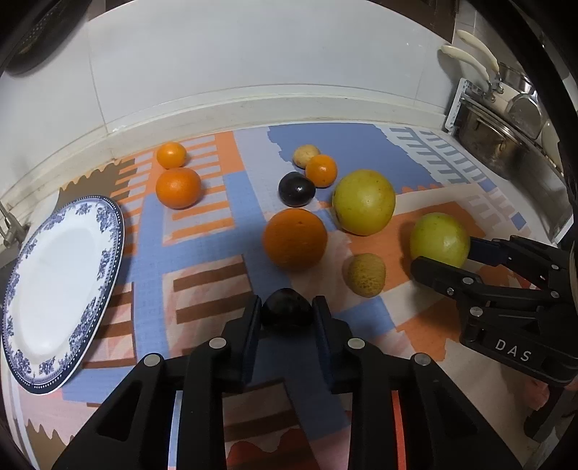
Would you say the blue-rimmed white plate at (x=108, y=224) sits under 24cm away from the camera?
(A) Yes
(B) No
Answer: (A)
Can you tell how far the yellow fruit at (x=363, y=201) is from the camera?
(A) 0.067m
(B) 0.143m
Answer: (B)
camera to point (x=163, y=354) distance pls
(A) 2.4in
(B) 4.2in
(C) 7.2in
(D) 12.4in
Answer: (B)
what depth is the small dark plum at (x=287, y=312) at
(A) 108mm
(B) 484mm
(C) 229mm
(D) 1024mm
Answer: (A)
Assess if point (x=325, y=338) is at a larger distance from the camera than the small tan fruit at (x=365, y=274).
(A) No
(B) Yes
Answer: (A)
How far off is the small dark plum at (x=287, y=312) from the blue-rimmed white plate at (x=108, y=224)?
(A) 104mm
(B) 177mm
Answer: (B)
